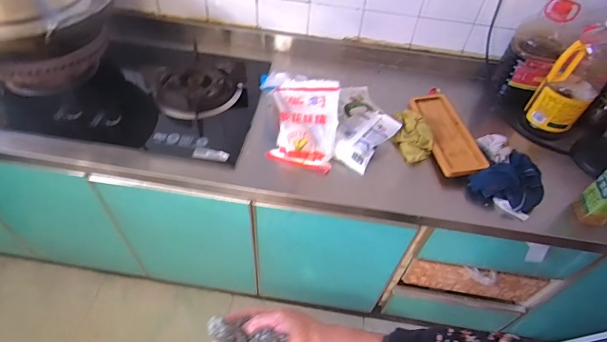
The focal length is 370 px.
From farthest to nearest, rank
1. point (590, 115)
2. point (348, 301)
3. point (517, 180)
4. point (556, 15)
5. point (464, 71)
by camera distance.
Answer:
point (348, 301) > point (464, 71) > point (590, 115) > point (556, 15) > point (517, 180)

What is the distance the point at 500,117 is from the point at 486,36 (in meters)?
0.245

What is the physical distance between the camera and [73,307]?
1355mm

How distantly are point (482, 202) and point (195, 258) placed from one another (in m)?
1.094

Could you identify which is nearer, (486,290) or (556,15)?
(556,15)

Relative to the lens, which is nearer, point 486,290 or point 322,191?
point 322,191

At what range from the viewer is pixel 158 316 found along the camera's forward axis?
135.8cm

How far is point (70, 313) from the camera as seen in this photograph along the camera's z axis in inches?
52.71

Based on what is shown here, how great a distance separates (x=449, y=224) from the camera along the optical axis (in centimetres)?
81.1

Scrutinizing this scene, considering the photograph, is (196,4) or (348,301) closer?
(196,4)

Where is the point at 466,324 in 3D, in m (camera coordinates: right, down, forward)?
(0.580, 0.545, 1.306)

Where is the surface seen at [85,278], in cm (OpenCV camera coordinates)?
(-85.4, 42.0, 143.6)

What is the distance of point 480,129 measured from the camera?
1.234 meters

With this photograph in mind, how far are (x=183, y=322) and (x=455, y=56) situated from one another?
130.0 centimetres

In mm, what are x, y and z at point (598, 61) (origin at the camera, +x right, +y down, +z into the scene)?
(744, -276, 924)

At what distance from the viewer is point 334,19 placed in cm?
109.6

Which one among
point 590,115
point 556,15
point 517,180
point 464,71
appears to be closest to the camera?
point 517,180

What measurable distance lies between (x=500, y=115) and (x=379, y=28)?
44.9cm

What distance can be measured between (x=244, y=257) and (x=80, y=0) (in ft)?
3.224

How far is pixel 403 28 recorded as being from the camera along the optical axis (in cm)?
108.4

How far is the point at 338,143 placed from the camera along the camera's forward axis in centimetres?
85.5

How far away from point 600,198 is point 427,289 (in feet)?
1.983

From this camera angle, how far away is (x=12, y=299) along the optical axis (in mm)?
1392
